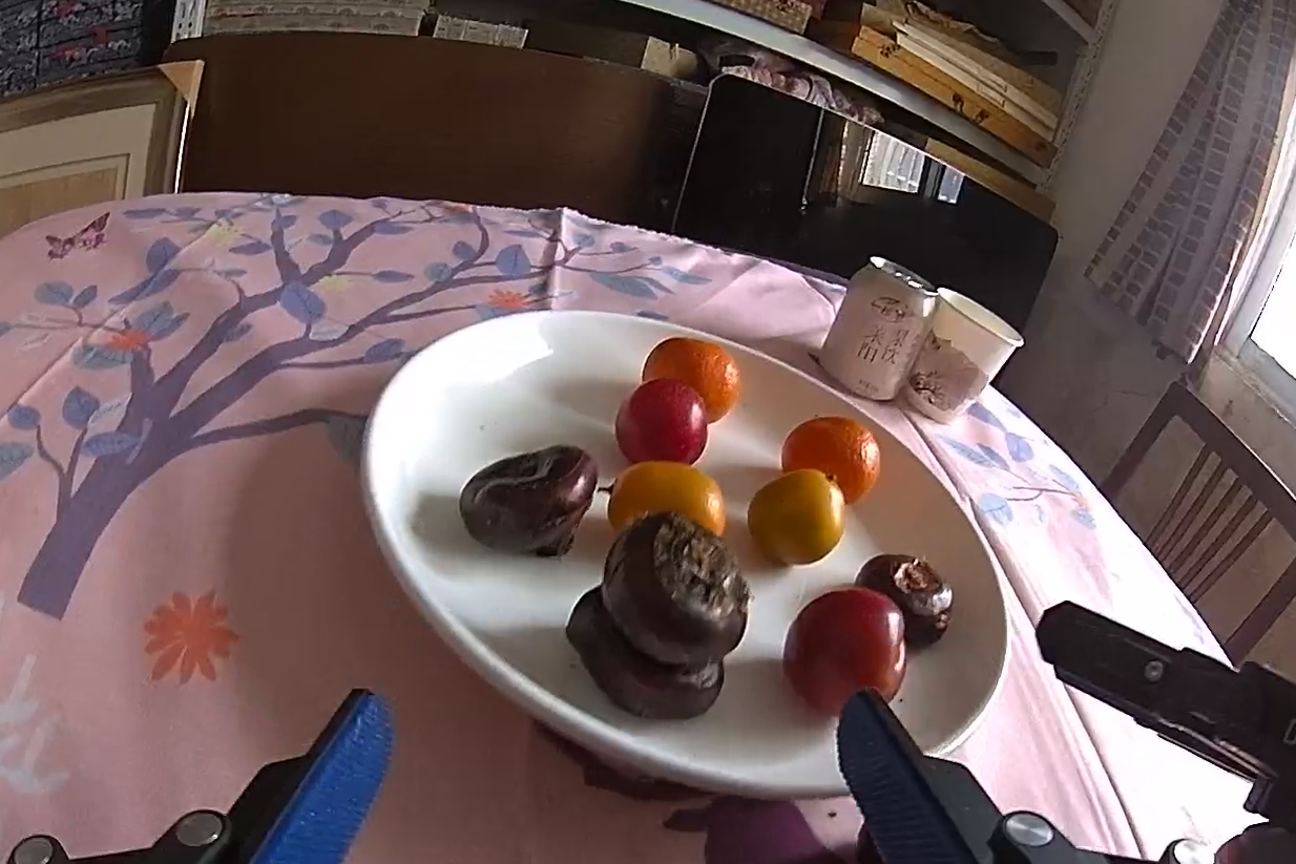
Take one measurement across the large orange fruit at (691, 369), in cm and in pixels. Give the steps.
Physical span ≈ 4.4 cm
Endpoints: (656, 347), (738, 398)
Span in pixels = √((738 − 656)² + (398 − 347)²) = 97 px
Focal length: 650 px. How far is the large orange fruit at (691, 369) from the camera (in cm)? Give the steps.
Distance = focal length × physical span ÷ span in pixels = 650 × 4.4 ÷ 97 = 29.5 cm
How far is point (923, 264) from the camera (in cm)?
117.3
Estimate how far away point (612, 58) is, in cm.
94.6
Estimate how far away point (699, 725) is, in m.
0.18
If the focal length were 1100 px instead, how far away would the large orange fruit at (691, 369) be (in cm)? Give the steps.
Distance = focal length × physical span ÷ span in pixels = 1100 × 4.4 ÷ 97 = 49.9 cm
